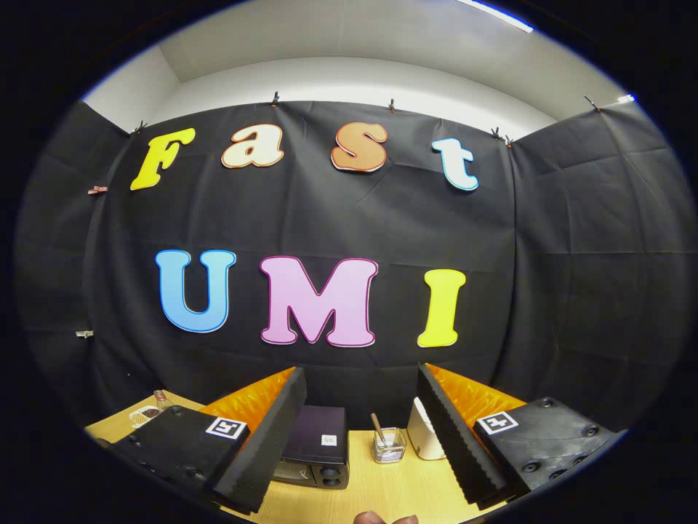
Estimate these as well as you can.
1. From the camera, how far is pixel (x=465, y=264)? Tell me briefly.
Looks like 0.714 m.
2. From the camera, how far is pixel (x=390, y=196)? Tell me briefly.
Looks like 0.718 m.
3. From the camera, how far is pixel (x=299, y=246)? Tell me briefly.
Looks like 0.687 m.
